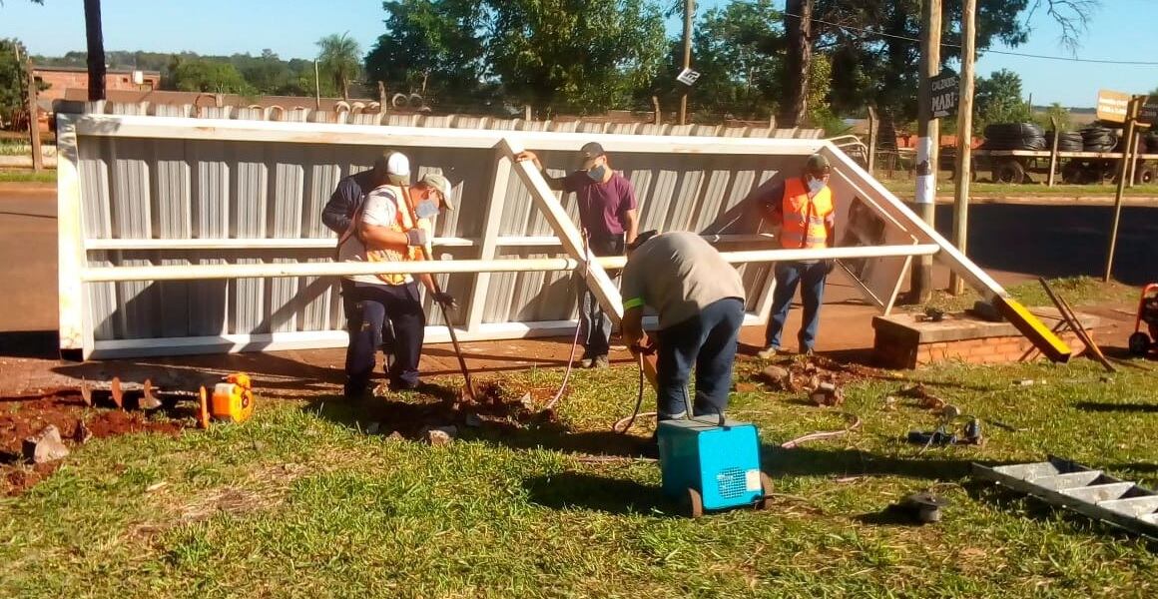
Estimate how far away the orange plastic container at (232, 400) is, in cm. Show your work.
Edge pixels: (236, 372), (236, 422)
Physical size ≈ 30.6 cm
Size in pixels = 422 − 372 = 50 px
Focal length ≈ 980 px
Distance from the camera = focal length × physical size ÷ size in pixels = 980 × 30.6 ÷ 50 = 599.8 cm
